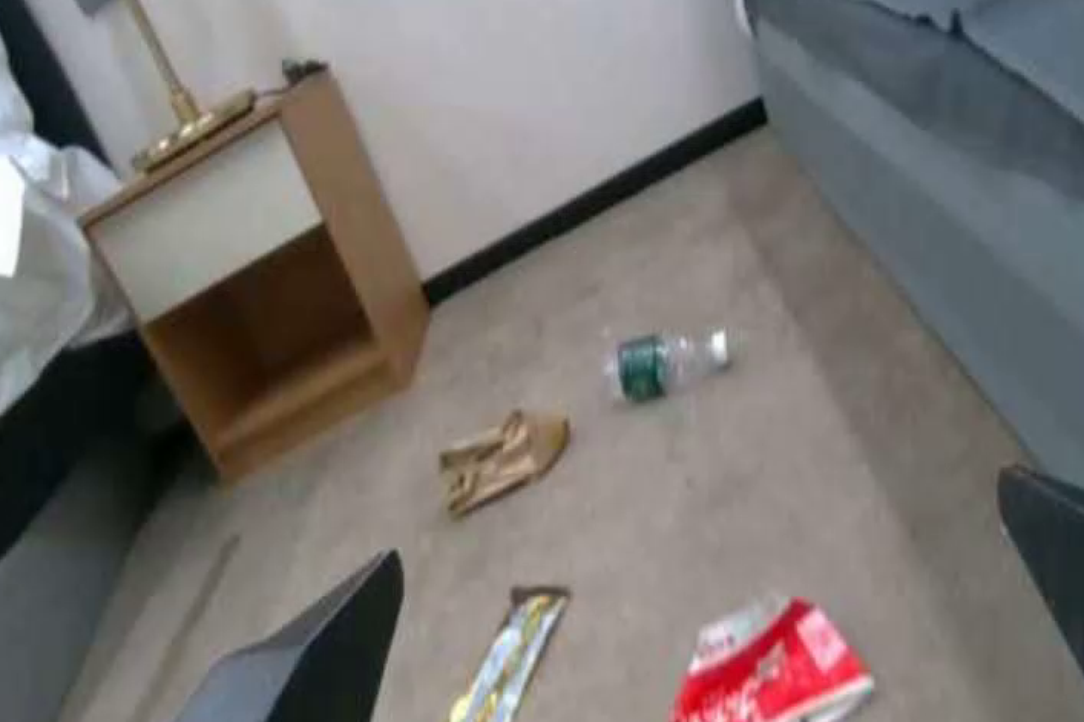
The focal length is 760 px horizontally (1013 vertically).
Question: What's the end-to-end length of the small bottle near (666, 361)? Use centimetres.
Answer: The span of the small bottle near (666, 361) along its longest direction is 16.7 centimetres.

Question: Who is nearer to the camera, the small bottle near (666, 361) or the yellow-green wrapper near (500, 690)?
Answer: Between the small bottle near (666, 361) and the yellow-green wrapper near (500, 690), the one closer to the camera is the yellow-green wrapper.

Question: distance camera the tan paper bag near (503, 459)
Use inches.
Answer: In this image, the depth of the tan paper bag near (503, 459) is roughly 39.0 inches.

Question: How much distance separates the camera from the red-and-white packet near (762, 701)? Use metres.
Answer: The red-and-white packet near (762, 701) appears at a camera distance of 0.584 metres.

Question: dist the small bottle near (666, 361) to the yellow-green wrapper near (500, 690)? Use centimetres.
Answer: The vector from the small bottle near (666, 361) to the yellow-green wrapper near (500, 690) has a length of 39.7 centimetres.

